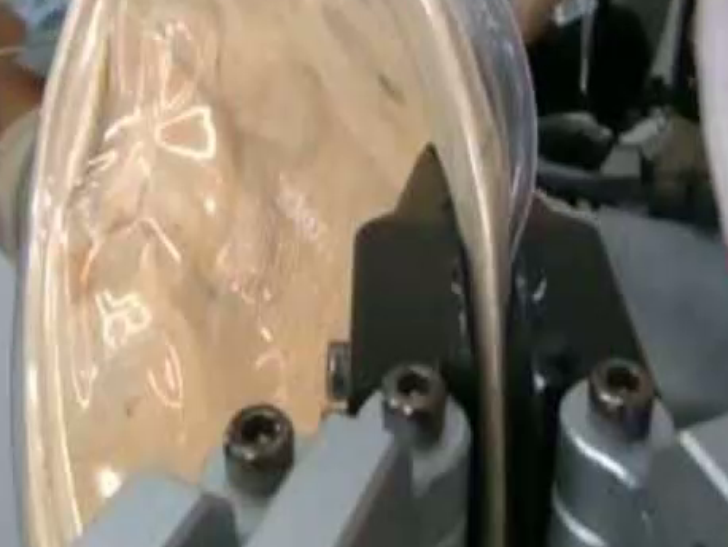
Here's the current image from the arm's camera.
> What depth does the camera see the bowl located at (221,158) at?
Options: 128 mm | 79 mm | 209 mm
209 mm
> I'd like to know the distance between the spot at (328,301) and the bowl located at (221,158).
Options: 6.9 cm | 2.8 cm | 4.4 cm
4.4 cm
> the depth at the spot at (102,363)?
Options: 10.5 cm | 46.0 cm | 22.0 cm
22.0 cm
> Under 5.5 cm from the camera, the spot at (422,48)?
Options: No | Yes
No
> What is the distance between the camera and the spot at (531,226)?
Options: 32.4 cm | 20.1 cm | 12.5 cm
12.5 cm
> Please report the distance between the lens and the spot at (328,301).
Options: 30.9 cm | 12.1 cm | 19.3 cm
19.3 cm
